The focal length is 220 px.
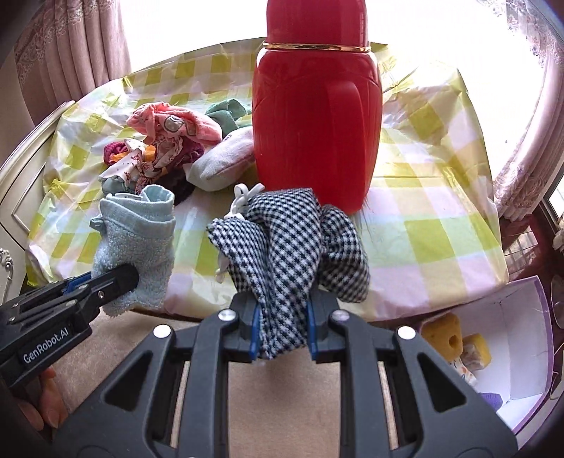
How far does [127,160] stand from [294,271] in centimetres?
25.3

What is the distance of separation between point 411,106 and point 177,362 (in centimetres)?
46.1

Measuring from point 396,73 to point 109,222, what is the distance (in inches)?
21.51

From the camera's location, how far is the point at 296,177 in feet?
0.62

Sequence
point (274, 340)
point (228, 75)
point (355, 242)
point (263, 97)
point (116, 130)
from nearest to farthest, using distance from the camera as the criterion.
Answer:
point (274, 340)
point (355, 242)
point (263, 97)
point (116, 130)
point (228, 75)

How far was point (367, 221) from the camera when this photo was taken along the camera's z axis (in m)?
0.23

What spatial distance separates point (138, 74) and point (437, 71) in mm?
800

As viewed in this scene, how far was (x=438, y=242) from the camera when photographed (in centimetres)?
19.9

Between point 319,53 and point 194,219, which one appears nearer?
point 319,53

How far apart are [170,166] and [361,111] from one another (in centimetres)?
25.7

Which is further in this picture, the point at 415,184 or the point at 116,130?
the point at 116,130

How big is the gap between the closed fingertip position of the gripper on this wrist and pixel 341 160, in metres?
0.08

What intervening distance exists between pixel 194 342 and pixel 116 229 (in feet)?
0.33

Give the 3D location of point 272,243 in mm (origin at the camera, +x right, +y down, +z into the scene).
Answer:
(-6, 12, 104)

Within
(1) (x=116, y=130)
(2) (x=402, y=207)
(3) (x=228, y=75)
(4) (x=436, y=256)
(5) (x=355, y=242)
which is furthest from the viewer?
(3) (x=228, y=75)

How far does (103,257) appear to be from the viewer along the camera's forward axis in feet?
0.35

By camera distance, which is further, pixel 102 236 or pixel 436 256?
pixel 436 256

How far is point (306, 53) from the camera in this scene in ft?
0.40

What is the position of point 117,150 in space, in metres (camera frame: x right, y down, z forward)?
(-0.357, -0.145, 0.341)

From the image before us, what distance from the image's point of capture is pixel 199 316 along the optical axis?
6.76 inches

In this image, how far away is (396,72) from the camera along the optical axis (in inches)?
13.94

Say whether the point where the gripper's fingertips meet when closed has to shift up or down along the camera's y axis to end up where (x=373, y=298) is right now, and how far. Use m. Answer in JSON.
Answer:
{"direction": "down", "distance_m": 0.035}

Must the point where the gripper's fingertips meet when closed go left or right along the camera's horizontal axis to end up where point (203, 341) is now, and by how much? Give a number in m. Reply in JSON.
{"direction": "left", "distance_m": 0.029}

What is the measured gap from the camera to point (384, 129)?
354mm

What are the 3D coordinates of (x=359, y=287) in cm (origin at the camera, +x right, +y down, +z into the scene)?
(3.9, 3.7, 10.8)

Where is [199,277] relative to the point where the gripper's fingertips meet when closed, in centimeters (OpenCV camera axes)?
(-8.5, 2.1, 6.5)

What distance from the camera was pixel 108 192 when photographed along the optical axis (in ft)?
0.87
